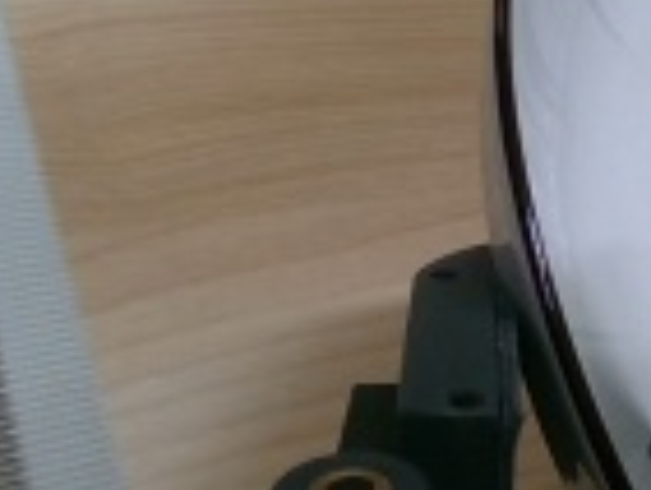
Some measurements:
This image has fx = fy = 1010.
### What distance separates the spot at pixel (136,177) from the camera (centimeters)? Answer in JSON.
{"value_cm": 21.2}

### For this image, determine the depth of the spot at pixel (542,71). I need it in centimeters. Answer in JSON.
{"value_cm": 14.2}

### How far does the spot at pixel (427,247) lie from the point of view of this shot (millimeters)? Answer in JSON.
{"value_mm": 224}

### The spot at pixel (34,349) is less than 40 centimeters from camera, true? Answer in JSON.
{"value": true}

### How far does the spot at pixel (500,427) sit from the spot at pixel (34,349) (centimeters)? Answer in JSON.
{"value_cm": 12.8}

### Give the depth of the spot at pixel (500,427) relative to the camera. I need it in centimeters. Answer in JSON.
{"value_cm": 7.6}

